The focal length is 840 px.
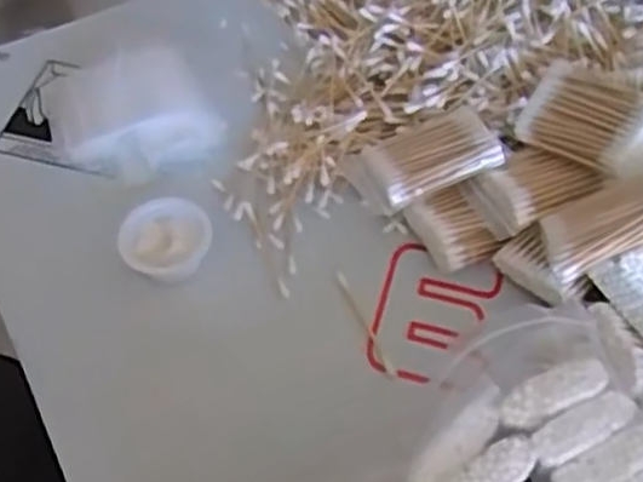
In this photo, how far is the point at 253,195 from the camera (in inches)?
21.76

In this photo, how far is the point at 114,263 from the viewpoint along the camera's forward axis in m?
0.523

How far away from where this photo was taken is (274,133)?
0.568 m

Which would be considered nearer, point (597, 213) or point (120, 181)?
point (597, 213)

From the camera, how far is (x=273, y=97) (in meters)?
0.587

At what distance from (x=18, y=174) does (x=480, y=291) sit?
1.027 ft

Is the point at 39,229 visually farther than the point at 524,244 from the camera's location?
Yes

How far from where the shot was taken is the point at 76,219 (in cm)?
54.9

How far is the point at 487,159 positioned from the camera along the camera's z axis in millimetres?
498

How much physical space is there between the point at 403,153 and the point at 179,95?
175 mm

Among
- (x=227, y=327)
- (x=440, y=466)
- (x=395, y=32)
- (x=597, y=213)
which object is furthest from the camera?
(x=395, y=32)

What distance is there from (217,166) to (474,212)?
0.173 metres

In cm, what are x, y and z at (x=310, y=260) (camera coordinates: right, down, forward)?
(-0.7, 1.2, 51.5)

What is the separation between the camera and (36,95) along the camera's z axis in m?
0.597

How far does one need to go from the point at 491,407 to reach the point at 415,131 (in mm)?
208

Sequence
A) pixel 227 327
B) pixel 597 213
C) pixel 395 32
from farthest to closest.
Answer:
pixel 395 32 > pixel 227 327 > pixel 597 213

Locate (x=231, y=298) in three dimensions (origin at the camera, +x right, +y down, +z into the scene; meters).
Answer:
(-0.054, 0.035, 0.510)

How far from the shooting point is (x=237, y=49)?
0.622 m

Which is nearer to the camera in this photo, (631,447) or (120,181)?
(631,447)

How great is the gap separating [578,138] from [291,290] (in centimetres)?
19.3

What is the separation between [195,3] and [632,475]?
453mm

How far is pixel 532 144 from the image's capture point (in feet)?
1.713

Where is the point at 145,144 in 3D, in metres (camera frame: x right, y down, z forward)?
(-0.114, -0.062, 0.545)
